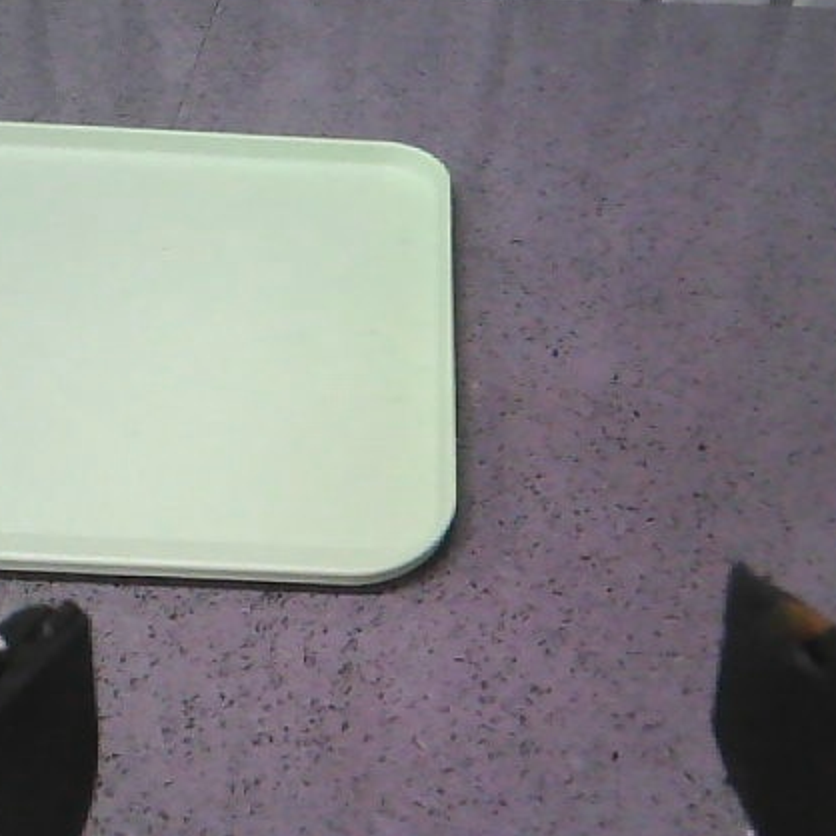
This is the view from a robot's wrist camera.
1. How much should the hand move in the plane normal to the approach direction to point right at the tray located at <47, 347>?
0.137 meters left, then 0.047 meters down
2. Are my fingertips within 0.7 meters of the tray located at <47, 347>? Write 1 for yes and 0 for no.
1
